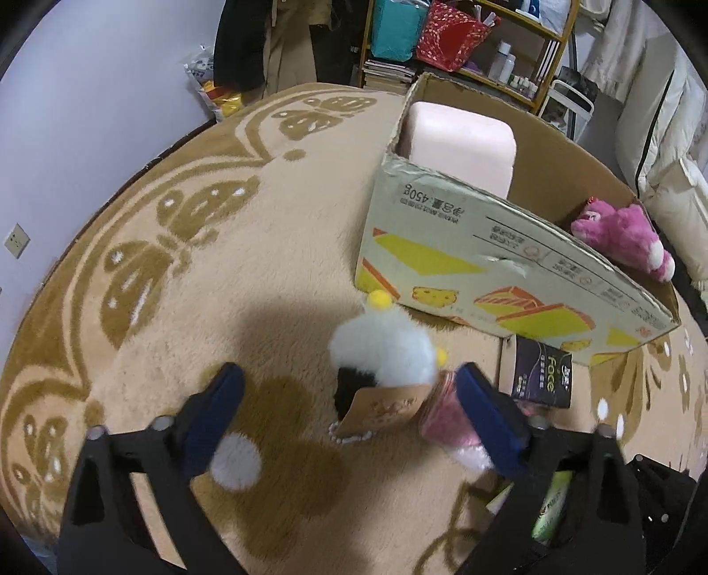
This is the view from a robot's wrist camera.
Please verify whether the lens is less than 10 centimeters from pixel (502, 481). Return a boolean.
False
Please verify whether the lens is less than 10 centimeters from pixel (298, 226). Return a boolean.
False
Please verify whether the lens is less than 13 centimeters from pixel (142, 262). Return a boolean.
False
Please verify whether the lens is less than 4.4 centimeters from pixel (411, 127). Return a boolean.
False
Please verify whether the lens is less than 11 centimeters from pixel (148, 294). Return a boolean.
False
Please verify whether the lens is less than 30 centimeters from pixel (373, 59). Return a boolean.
False
